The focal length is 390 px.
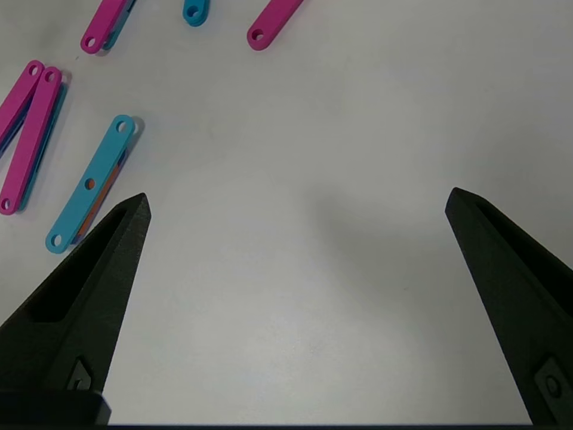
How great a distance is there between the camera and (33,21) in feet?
1.14

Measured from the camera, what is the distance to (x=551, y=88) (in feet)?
0.78

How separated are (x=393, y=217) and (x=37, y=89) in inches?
11.92

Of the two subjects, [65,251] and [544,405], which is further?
[65,251]

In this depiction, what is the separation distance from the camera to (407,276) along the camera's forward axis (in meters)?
0.24

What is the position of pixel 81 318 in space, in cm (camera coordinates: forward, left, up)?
(7.6, 4.1, -2.1)

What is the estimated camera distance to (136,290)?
0.905 feet

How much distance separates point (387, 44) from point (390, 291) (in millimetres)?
164

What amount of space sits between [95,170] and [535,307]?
0.29 metres

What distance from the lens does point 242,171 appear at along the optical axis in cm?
27.4

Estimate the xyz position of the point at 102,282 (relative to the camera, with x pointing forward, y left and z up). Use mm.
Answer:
(86, 42, -15)

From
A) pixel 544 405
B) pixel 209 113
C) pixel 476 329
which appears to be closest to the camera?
pixel 544 405

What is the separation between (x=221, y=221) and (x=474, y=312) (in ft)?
0.55

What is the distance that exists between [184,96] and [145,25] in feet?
0.26

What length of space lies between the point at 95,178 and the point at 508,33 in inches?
11.79

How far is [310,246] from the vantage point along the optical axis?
0.833 ft

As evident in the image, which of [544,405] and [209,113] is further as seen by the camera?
[209,113]

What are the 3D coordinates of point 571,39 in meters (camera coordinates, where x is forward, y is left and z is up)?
(0.241, -0.171, 0.105)

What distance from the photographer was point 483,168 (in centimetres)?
23.9

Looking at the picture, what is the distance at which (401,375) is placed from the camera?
22.8cm

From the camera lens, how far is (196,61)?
0.30m

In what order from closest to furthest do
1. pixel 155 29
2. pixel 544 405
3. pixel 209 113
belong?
pixel 544 405
pixel 209 113
pixel 155 29

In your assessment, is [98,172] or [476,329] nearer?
[476,329]
